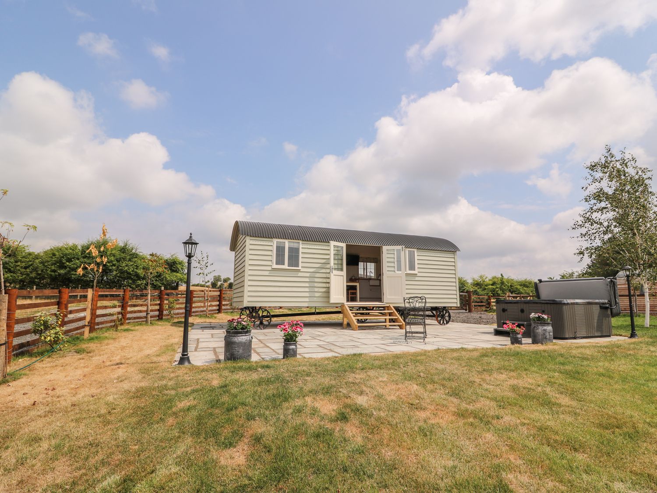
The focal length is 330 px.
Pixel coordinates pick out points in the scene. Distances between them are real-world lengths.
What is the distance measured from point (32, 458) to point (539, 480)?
376cm

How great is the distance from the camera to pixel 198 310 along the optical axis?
15.2m

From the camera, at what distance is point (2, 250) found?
217 inches

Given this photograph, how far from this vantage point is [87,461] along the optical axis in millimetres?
2531

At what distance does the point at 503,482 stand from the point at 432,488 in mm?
491

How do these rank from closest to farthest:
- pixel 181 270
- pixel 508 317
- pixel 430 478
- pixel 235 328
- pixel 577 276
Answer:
pixel 430 478 → pixel 235 328 → pixel 508 317 → pixel 577 276 → pixel 181 270

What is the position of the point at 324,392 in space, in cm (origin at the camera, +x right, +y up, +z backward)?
(-5, -169, -377)

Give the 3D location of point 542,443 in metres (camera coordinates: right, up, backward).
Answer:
(1.76, -1.62, -2.69)

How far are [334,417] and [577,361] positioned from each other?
4.62m

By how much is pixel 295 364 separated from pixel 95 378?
285cm

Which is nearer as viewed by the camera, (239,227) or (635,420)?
(635,420)

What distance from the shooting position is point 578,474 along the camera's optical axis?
89.1 inches

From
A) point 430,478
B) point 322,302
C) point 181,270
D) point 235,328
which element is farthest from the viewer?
point 181,270

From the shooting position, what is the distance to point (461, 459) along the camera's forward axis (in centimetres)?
245

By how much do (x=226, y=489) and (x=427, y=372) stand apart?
3.24 m

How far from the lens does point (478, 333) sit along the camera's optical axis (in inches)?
381

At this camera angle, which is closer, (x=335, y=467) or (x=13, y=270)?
(x=335, y=467)

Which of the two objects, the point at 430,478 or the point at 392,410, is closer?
the point at 430,478

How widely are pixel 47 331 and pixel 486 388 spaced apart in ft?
25.0

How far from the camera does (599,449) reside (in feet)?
8.51

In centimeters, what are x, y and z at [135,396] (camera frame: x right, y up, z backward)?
(-224, -175, -379)

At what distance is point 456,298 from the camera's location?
43.6 ft

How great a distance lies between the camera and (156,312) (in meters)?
13.5
